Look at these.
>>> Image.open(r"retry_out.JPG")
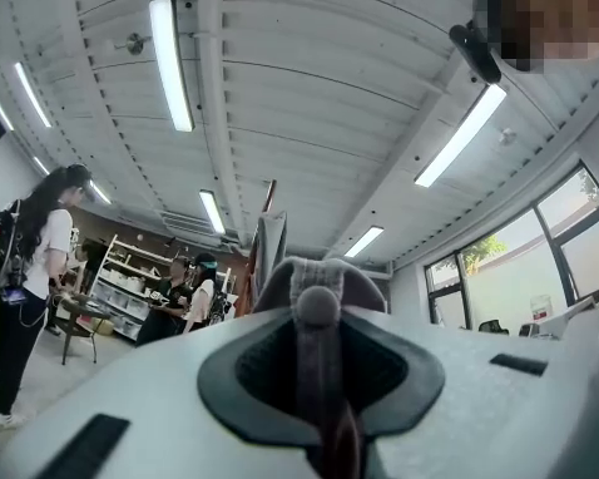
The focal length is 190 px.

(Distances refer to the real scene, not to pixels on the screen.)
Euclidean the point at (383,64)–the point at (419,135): 0.73 m.
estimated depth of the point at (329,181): 2.39 m.
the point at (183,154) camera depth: 2.28 m.
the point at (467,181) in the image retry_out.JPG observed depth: 1.90 m.
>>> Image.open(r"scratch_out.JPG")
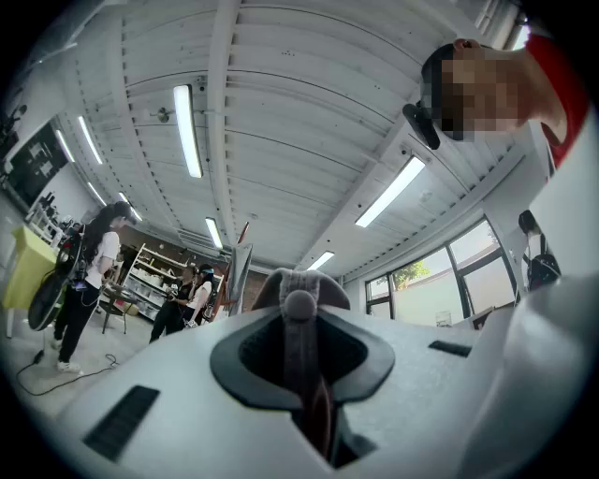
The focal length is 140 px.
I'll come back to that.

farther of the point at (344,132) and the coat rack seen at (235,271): The point at (344,132).
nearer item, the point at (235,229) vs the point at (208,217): The point at (208,217).
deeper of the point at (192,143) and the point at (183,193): The point at (183,193).
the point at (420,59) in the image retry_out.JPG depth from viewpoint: 0.91 m.
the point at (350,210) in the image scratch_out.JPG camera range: 2.30 m.
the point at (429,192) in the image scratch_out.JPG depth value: 1.41 m.
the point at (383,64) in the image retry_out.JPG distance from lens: 1.04 m.
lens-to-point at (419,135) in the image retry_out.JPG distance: 1.39 m.
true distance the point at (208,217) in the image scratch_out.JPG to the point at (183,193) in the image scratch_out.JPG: 0.85 m.
